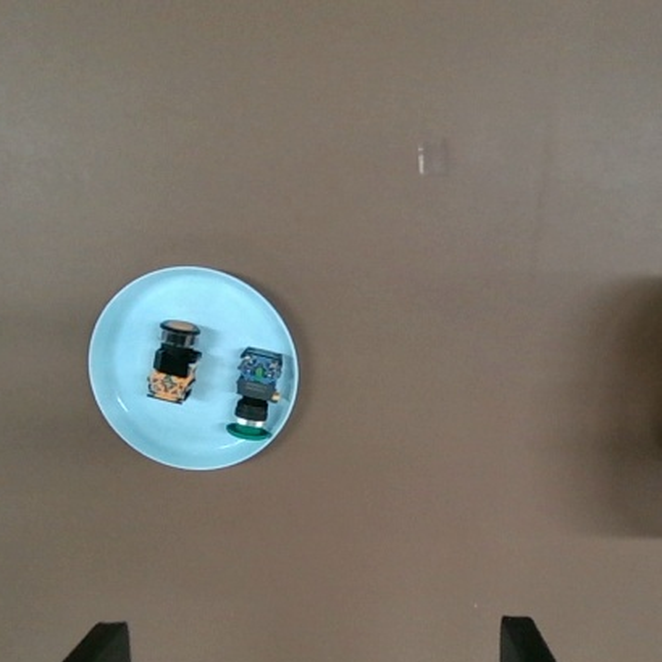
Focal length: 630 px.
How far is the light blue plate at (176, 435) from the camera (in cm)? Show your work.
True span ~ 18.5 cm
Opposite edges: (89, 368), (297, 368)
Apparent span = 297 - 89 = 208 px
Depth = focal length * true span / apparent span = 630 * 18.5 / 208 = 56.0 cm
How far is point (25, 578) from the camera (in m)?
0.62
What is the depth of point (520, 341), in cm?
56.6
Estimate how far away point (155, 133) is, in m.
0.52
